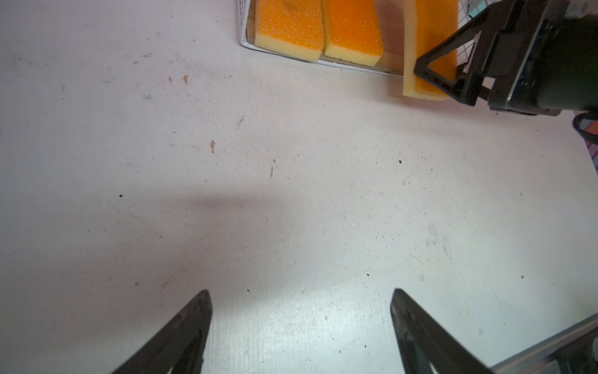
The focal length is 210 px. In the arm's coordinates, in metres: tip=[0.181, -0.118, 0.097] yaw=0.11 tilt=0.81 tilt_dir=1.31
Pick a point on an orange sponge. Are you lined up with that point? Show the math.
Orange sponge: at (289, 30)
Going straight down, the gripper lands at: (260, 278)
Gap right in the image ≈ 0.013 m
Gap up in the image ≈ 0.215 m
Image right, in the arm's axes = (cos(yaw), sin(yaw)) = (cos(0.11), sin(0.11)) = (0.994, 0.110)
Image up, in the arm's axes = (-sin(yaw), cos(yaw)) = (-0.110, 0.994)
Move = gap right × image right + gap up × image up = 0.013 × (0.994, 0.110) + 0.215 × (-0.110, 0.994) = (-0.011, 0.215) m
Target = tip + move = (0.181, -0.118) + (-0.011, 0.215) = (0.170, 0.097) m
Distance to move = √((-0.011)² + 0.215²) = 0.215 m
Lined up (within 0.02 m)? 0.215 ≥ 0.02, so no
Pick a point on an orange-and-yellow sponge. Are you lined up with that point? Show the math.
Orange-and-yellow sponge: at (352, 27)
Going straight down, the gripper lands at: (260, 278)
Gap right in the image ≈ 0.087 m
Gap up in the image ≈ 0.247 m
Image right, in the arm's axes = (cos(yaw), sin(yaw)) = (cos(0.11), sin(0.11)) = (0.994, 0.110)
Image up, in the arm's axes = (-sin(yaw), cos(yaw)) = (-0.110, 0.994)
Move = gap right × image right + gap up × image up = 0.087 × (0.994, 0.110) + 0.247 × (-0.110, 0.994) = (0.059, 0.255) m
Target = tip + move = (0.181, -0.118) + (0.059, 0.255) = (0.240, 0.137) m
Distance to move = √(0.059² + 0.255²) = 0.262 m
Lined up (within 0.02 m)? 0.262 ≥ 0.02, so no
